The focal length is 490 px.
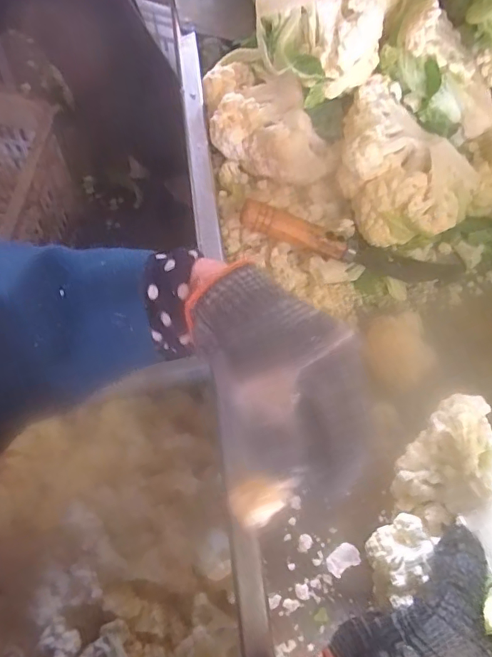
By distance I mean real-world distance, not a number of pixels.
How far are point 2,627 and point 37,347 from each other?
14.73 inches

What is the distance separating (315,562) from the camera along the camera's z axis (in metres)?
0.374

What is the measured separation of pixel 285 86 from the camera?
1.470ft

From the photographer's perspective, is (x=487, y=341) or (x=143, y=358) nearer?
(x=143, y=358)

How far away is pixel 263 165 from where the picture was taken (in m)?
0.447

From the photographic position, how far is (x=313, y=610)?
1.191 feet

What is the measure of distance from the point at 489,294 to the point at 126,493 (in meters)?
0.438

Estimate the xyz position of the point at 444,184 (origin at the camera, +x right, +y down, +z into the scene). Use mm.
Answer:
(171, -122, 435)

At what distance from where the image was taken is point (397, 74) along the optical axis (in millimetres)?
438

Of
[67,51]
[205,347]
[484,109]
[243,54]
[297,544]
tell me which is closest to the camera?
[205,347]

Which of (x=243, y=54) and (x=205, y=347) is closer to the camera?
(x=205, y=347)

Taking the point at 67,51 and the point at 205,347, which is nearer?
the point at 205,347

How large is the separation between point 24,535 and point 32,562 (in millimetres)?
32

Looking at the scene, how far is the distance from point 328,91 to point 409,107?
0.076 meters

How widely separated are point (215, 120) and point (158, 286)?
23.1cm

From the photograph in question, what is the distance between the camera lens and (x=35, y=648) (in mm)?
469

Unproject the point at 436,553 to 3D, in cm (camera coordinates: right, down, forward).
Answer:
(11.8, 13.9, 29.0)

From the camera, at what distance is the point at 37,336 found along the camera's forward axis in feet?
0.930

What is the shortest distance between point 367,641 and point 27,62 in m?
1.255

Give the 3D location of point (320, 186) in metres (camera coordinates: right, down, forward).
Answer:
(0.072, -0.133, 0.483)

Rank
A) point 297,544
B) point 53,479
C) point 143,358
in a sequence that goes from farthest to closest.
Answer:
1. point 53,479
2. point 297,544
3. point 143,358

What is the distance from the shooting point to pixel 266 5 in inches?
16.13

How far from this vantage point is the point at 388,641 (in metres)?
0.256
